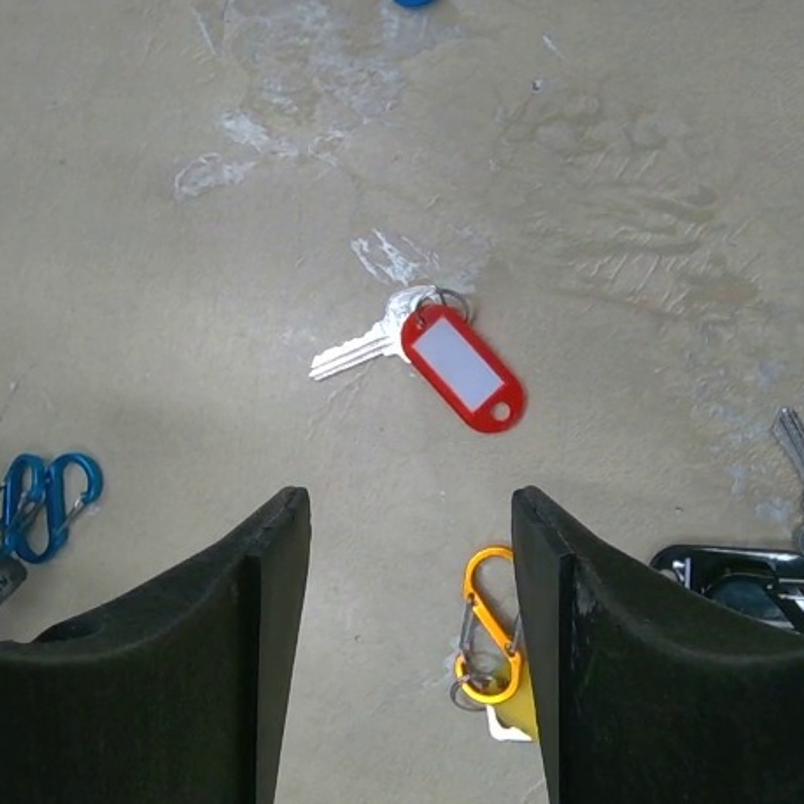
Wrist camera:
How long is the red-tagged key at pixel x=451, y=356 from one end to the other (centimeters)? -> Estimated 4.9 centimeters.
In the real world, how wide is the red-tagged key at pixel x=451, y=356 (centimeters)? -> Around 2.2 centimeters, I'd say.
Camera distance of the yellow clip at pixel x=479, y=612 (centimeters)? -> 22.5 centimeters from the camera.
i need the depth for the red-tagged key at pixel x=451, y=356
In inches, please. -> Somewhere near 8.8 inches.
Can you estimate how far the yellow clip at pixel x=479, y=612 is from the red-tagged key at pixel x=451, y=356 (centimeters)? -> Around 8.4 centimeters, point to point.
